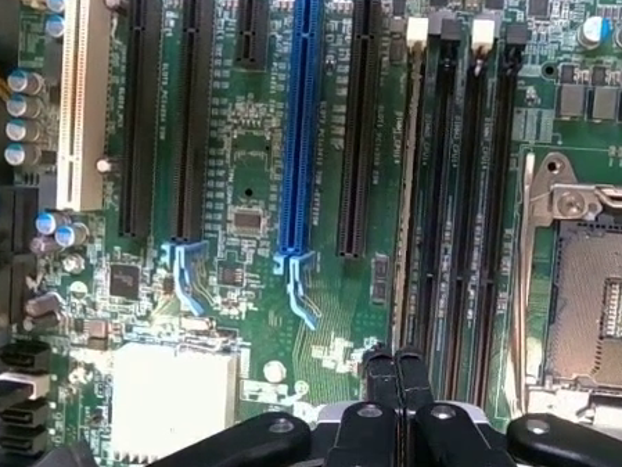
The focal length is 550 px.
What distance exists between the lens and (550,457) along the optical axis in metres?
0.094

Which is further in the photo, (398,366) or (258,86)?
(258,86)

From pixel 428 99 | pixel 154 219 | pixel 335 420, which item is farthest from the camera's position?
pixel 154 219

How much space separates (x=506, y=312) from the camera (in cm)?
18.5

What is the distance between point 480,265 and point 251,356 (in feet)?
0.297

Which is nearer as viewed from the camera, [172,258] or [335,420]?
[335,420]

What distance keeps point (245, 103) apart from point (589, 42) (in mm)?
119

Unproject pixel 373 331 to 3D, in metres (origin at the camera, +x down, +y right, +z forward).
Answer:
(0.035, 0.023, 0.197)

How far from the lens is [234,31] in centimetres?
19.7

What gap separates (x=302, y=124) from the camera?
18.7cm

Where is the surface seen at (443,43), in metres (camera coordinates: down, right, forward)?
(-0.060, 0.042, 0.167)

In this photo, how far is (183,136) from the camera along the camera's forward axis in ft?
0.640

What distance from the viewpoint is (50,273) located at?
221mm

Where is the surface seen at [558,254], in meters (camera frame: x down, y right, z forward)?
(0.007, 0.084, 0.180)

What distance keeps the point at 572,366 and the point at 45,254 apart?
0.200 meters

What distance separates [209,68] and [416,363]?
12.7 cm

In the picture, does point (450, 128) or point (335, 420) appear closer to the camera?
point (335, 420)

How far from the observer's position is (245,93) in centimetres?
19.9

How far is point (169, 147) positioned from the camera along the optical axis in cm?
20.6

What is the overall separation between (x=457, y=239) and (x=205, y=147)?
3.80 inches

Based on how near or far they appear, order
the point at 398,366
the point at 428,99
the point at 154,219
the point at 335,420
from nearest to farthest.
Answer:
1. the point at 335,420
2. the point at 398,366
3. the point at 428,99
4. the point at 154,219

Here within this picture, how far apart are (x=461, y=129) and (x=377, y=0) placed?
0.171 ft

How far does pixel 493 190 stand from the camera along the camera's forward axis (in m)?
0.180
